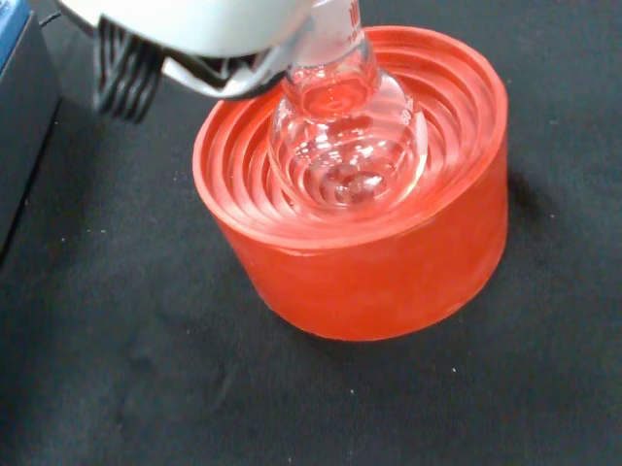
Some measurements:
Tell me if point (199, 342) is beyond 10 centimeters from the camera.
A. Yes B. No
A
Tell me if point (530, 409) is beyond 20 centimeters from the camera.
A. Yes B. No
B
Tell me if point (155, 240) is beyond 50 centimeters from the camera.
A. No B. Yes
A
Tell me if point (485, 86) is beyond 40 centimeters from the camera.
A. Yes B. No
B
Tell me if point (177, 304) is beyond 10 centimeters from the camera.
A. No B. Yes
B
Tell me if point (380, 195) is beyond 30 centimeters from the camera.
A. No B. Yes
A
